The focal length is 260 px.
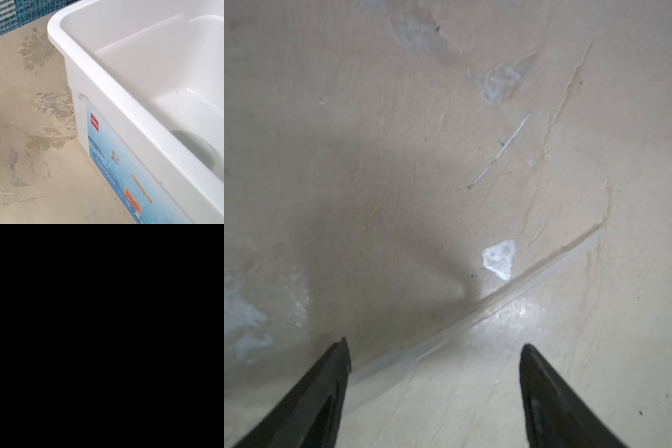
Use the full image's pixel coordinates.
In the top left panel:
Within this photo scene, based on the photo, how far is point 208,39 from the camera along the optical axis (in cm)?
40.8

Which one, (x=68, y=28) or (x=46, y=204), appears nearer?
(x=68, y=28)

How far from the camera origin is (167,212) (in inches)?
9.15

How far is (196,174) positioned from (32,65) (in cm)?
41.1

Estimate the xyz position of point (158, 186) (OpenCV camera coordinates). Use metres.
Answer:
(0.033, 0.054, 0.225)

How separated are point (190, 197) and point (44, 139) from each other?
0.26 m

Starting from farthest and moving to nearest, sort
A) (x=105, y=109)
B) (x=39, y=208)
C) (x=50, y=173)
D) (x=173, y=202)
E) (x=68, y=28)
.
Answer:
(x=50, y=173), (x=39, y=208), (x=68, y=28), (x=105, y=109), (x=173, y=202)

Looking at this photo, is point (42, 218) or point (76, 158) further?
point (76, 158)

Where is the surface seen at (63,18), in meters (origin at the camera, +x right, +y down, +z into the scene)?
(-0.050, -0.090, 0.286)

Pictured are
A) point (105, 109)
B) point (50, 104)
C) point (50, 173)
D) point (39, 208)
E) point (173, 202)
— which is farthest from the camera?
point (50, 104)

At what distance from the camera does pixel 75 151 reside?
384 mm

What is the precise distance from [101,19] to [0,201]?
0.790ft

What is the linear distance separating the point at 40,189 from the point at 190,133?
0.21 m

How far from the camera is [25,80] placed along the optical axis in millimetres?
482

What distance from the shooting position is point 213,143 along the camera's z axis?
0.40 m

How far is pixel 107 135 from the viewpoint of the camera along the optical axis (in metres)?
0.27

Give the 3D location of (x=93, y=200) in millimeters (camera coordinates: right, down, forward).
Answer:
(-21, 103, 336)

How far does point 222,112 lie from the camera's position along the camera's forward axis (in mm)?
431

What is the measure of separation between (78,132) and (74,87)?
0.283 ft

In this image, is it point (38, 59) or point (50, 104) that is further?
point (38, 59)

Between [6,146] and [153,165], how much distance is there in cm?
25.3

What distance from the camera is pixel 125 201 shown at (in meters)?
0.31

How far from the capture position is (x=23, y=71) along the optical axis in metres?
0.50
